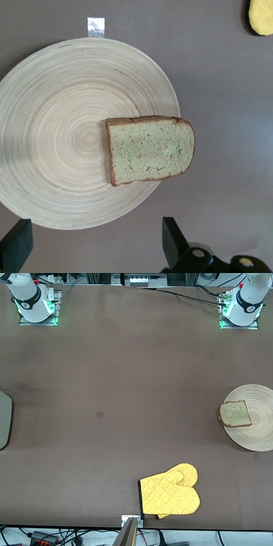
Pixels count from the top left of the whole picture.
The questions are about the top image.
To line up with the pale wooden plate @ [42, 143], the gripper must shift left.
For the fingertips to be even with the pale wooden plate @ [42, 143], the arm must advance 6.5 in.
